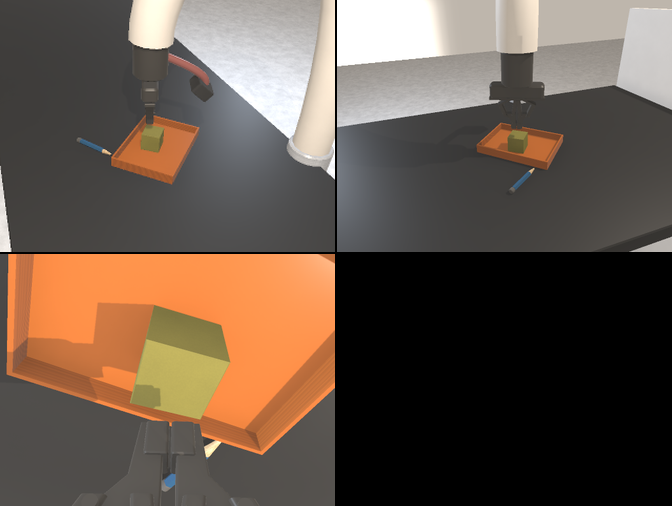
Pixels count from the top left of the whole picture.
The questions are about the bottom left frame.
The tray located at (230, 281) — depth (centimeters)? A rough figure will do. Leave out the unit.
12
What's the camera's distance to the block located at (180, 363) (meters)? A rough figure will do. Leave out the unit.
0.11
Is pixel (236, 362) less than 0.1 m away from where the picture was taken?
No.
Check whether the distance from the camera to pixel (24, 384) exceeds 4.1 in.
Yes.
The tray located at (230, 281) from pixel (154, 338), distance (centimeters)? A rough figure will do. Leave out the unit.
5
